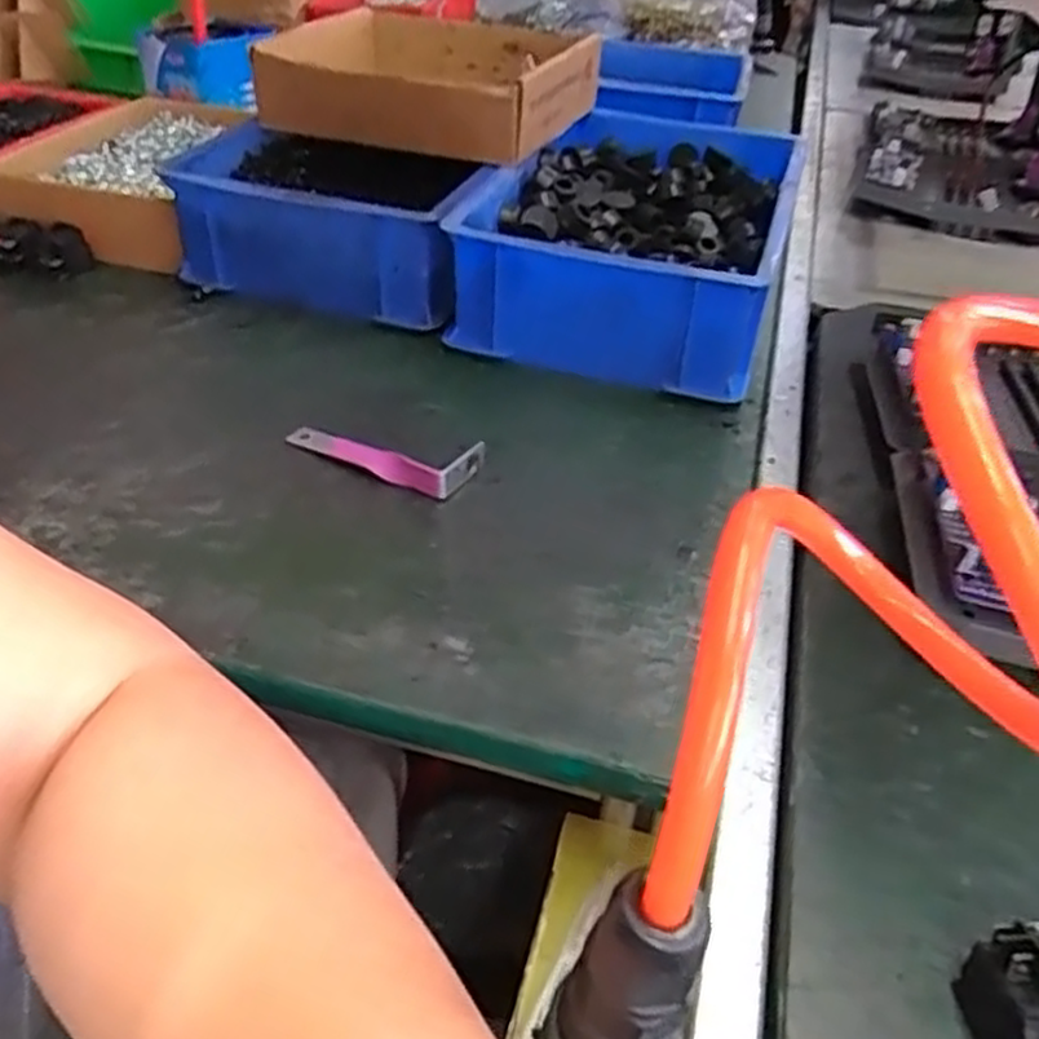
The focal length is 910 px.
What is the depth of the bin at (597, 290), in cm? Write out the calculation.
Edge pixels: (442, 221), (773, 285)
Physical span ≈ 24.2 cm
Span in the image = √((773 − 442)² + (285 − 221)²) = 337 px
Distance = focal length × physical span ÷ span in the image = 910 × 24.2 ÷ 337 = 65.3 cm
